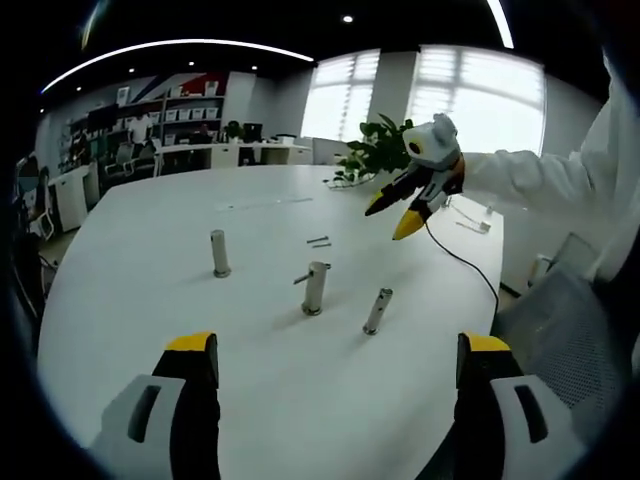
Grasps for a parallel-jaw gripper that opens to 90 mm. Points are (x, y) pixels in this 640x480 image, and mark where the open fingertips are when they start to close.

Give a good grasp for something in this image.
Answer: [[285, 283], [339, 295]]

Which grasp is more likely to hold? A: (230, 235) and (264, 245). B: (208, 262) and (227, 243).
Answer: B

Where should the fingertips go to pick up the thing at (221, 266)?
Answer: [[205, 254], [233, 251]]

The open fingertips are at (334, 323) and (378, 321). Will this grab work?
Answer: No

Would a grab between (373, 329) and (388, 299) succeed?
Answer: Yes

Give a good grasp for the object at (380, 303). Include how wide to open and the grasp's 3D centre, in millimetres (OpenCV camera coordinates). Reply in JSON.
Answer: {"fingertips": [[358, 313], [397, 311]], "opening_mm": 47, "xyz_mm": [49, 74, 217]}

